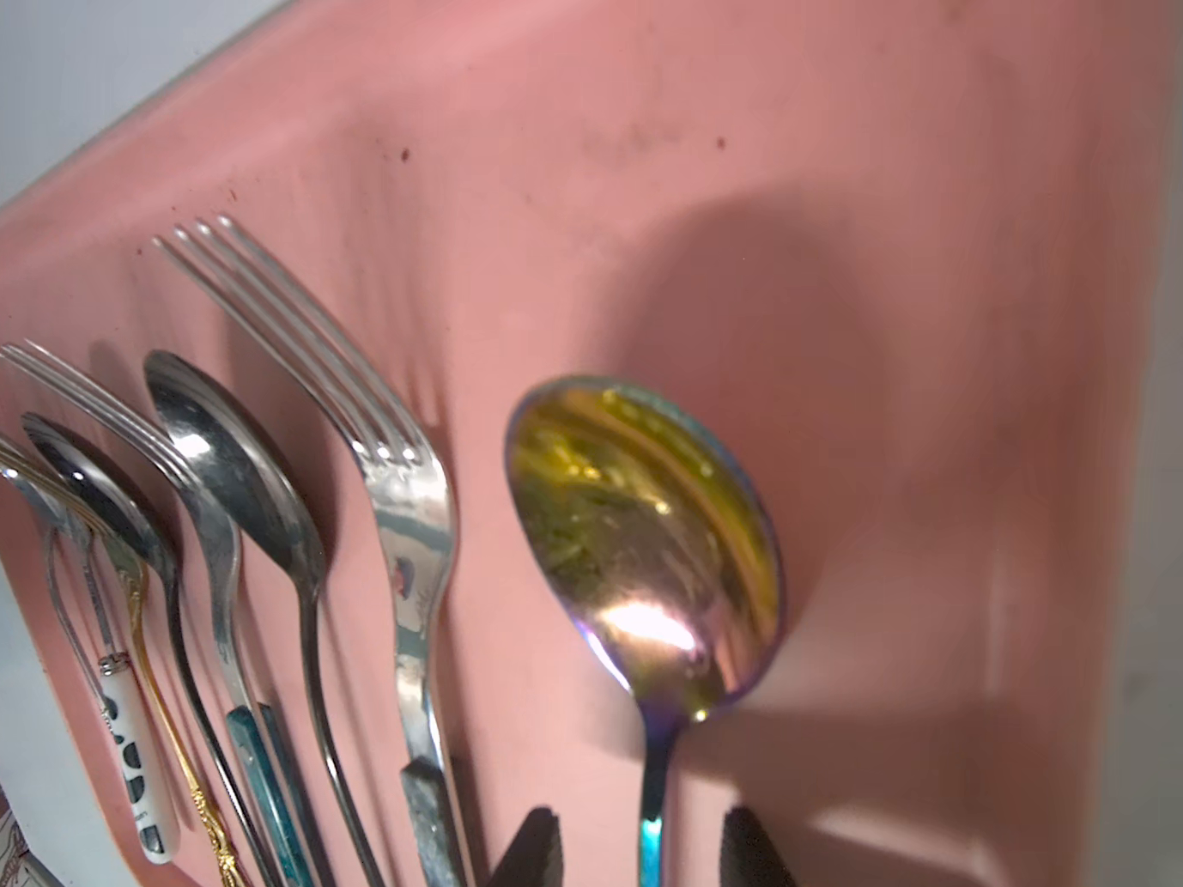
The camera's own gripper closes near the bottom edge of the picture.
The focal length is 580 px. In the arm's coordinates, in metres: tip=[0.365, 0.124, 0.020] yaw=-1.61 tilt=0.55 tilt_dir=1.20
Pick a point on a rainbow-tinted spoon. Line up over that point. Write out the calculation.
Rainbow-tinted spoon: pixel (646, 534)
Spot straight below the gripper: (653, 820)
Gap right in the picture: about 0.004 m
Gap up in the picture: about 0.052 m
Picture right, in the arm's axes = (cos(yaw), sin(yaw)) = (cos(-1.61), sin(-1.61)) = (-0.039, -0.999)
Picture up, in the arm's axes = (-sin(yaw), cos(yaw)) = (0.999, -0.039)
Move = gap right * picture right + gap up * picture up = 0.004 * (-0.039, -0.999) + 0.052 * (0.999, -0.039) = (0.052, -0.006) m
Goal = tip + move = (0.365, 0.124) + (0.052, -0.006) = (0.417, 0.118) m
Distance to move = sqrt(0.052^2 + (-0.006)^2) = 0.052 m
Lined up before the move (within 0.02 m)? 0.052 >= 0.02, so no
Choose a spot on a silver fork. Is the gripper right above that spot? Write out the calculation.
Silver fork: pixel (410, 517)
Spot straight below the gripper: (653, 820)
Gap right in the picture: about -0.054 m
Gap up in the picture: about 0.042 m
Picture right, in the arm's axes = (cos(yaw), sin(yaw)) = (cos(-1.61), sin(-1.61)) = (-0.039, -0.999)
Picture up, in the arm's axes = (-sin(yaw), cos(yaw)) = (0.999, -0.039)
Move = gap right * picture right + gap up * picture up = -0.054 * (-0.039, -0.999) + 0.042 * (0.999, -0.039) = (0.044, 0.052) m
Goal = tip + move = (0.365, 0.124) + (0.044, 0.052) = (0.409, 0.176) m
Distance to move = sqrt(0.044^2 + 0.052^2) = 0.068 m
Lined up (within 0.02 m)? 0.068 >= 0.02, so no
